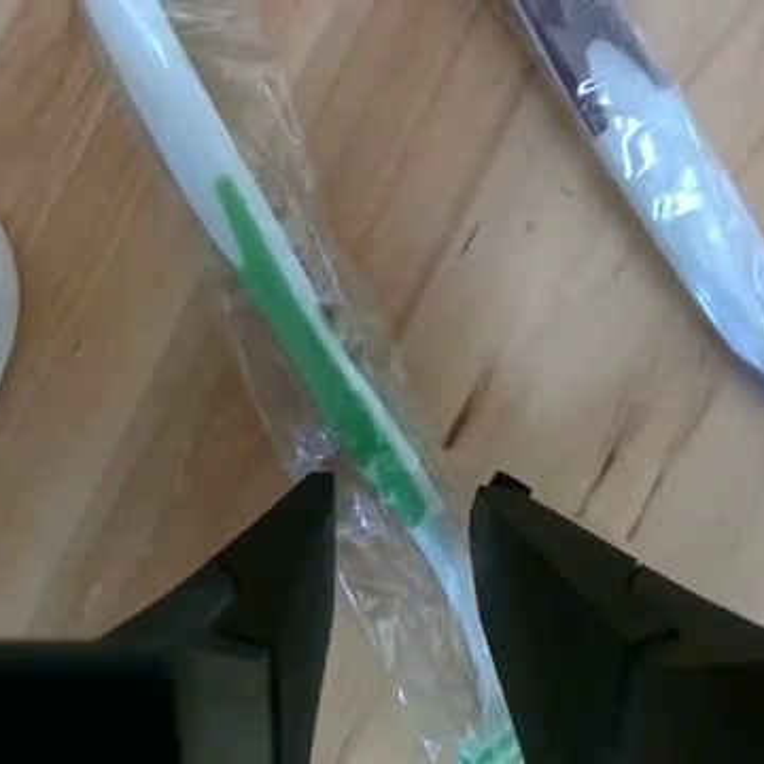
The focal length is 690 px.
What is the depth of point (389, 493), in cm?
11.2
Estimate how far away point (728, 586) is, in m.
0.122
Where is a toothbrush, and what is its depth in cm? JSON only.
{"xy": [624, 98], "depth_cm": 10.8}
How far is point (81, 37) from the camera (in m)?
0.107
